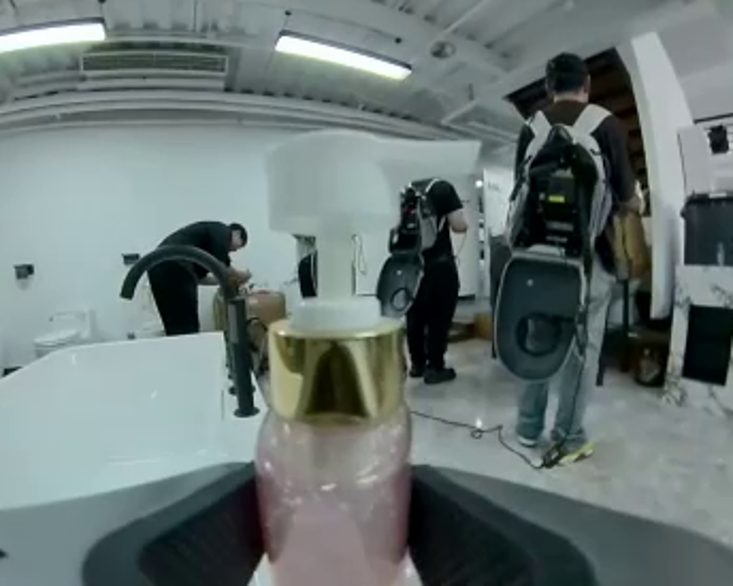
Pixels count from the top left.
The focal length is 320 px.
Let me know the depth of the surface at [474, 457]. In meters, please. Round it.
It's 1.3 m away.
Given 5 m, is the surface at [165, 312] nearer the camera than that? Return a boolean.
true
Who's closer to the camera, the surface at [410, 43] or the surface at [354, 77]?
The surface at [410, 43], I think.
camera to the surface at [86, 314] distance pls
In meters, please. Round it.
The depth is 2.4 m.
Please tell me the depth of the surface at [593, 90] as seen from the camera. In meters, please. Round it.
About 2.8 m.
Depth reading at the surface at [165, 207] (meters)? Round it.
2.9 m.
